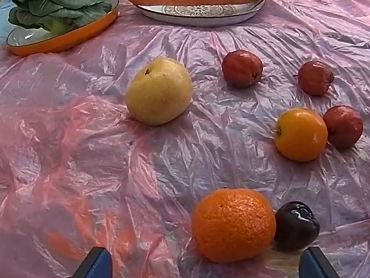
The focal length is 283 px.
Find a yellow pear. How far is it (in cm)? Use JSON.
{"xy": [159, 90], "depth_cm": 18.8}
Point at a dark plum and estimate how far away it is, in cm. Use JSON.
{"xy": [297, 226], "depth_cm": 14.8}
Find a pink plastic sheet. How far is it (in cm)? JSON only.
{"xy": [41, 150], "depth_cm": 17.5}
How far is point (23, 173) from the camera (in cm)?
16.3
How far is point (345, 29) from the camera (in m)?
0.306
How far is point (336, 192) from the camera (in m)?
0.174
